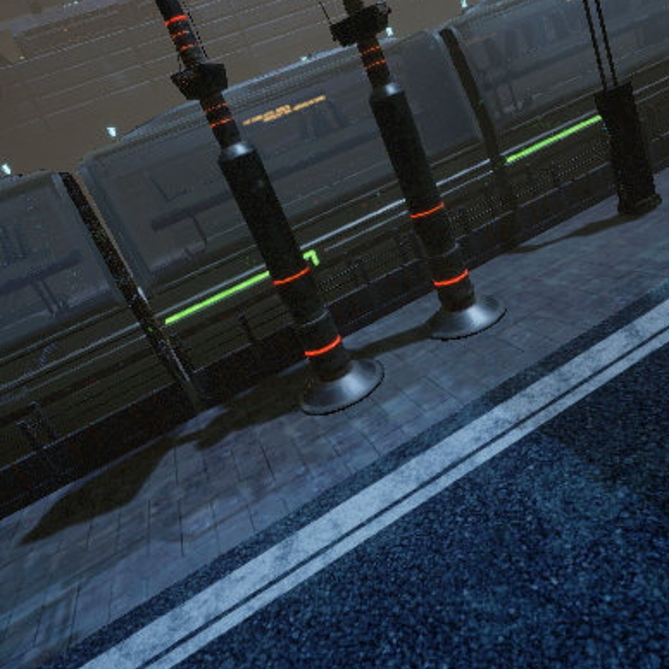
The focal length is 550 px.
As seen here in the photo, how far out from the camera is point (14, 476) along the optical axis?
966 cm

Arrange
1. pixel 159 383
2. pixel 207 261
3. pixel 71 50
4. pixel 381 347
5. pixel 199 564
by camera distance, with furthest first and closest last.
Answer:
pixel 71 50 > pixel 207 261 > pixel 159 383 > pixel 381 347 > pixel 199 564

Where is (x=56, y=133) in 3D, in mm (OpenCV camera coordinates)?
(-15035, -11124, 30757)

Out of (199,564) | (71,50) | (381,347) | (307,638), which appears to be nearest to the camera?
(307,638)

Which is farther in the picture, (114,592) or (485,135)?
(485,135)

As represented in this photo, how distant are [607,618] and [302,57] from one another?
3499cm

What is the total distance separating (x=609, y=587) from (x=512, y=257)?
25.1 ft

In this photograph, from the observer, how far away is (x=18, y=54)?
39.5 metres

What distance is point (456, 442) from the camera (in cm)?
651

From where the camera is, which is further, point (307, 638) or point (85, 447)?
point (85, 447)

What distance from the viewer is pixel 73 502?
30.3ft

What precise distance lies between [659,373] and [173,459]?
23.1ft

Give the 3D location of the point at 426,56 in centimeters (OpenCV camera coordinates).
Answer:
(219, -656, 1220)

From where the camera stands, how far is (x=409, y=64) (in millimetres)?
13102

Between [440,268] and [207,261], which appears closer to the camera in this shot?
[440,268]

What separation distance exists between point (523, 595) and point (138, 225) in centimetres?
3259

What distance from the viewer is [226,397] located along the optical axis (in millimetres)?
10321

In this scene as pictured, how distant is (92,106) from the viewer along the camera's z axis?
101 ft

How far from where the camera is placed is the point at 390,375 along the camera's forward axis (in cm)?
861

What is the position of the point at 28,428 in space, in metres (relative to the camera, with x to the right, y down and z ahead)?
(-4.80, 1.42, 9.51)

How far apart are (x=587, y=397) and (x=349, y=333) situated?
5.26 meters

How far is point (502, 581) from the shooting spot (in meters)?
4.68

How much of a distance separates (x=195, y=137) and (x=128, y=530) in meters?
29.0
